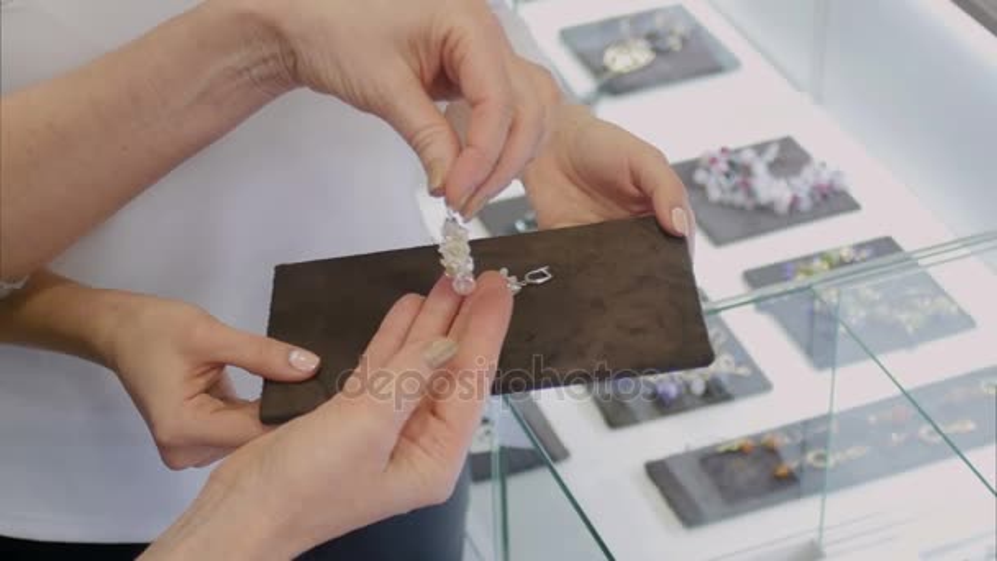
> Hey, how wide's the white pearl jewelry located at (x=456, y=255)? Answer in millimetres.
To grasp the white pearl jewelry located at (x=456, y=255), the gripper must open about 14 millimetres.
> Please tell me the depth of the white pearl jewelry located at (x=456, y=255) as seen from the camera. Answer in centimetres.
The z-distance from the camera to the white pearl jewelry located at (x=456, y=255) is 104 centimetres.
